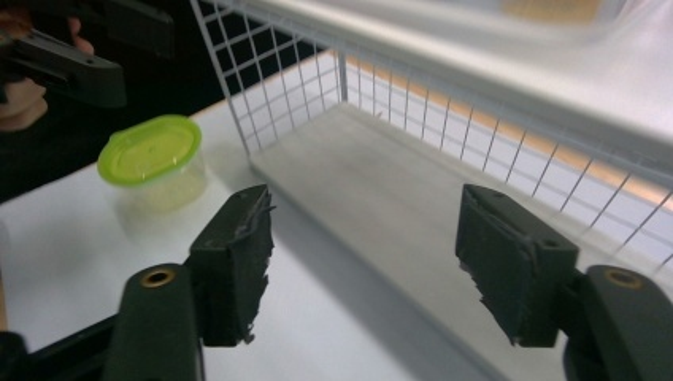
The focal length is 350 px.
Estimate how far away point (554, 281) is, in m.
0.070
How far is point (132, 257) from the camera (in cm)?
33.7
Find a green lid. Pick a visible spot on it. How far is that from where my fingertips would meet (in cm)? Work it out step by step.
Where the fingertips would meet: pixel (363, 210), depth ≈ 11.2 cm
Green lid: pixel (148, 150), depth ≈ 35.3 cm
Ahead = object depth − fingertip depth = 35.3 − 11.2 = 24.1 cm
Right of the fingertips ≈ -20.1 cm
Down from the fingertips ≈ -4.8 cm
Total distance = √(ahead² + right² + down²) = √(24.1² + (-20.1)² + (-4.8)²) = 31.7 cm
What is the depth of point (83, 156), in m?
1.071
